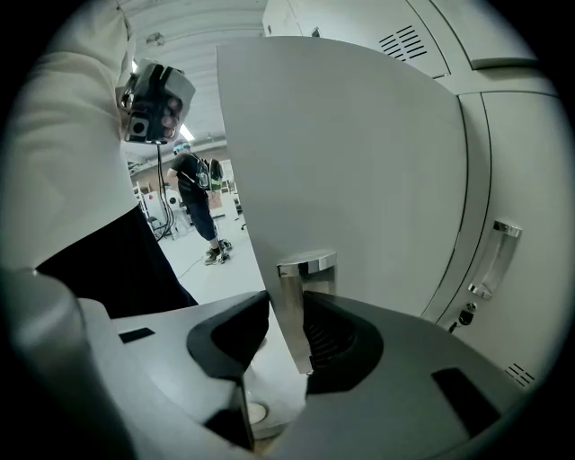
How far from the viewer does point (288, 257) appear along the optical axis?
0.317 ft

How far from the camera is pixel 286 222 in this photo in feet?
0.31

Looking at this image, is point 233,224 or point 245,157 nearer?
point 245,157

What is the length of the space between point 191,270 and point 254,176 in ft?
6.71

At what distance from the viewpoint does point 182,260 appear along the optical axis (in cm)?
190.3

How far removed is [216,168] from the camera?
1421 millimetres

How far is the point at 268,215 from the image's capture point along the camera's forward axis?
0.09 m

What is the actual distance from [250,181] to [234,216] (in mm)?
4147

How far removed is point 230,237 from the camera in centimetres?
248.9

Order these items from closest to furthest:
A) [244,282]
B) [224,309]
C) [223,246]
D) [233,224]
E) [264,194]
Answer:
[224,309], [264,194], [244,282], [223,246], [233,224]

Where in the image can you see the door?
(350, 162)

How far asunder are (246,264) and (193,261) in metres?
0.97

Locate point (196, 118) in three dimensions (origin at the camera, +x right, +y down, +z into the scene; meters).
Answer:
(-2.253, -2.698, 2.417)

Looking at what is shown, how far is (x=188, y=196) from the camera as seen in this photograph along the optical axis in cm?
133.8

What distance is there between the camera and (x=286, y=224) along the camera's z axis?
0.09 m

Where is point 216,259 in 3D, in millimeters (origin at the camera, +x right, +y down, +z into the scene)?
(-935, 416, 1651)

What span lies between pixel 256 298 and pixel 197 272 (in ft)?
6.27

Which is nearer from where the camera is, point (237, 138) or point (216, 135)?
point (237, 138)
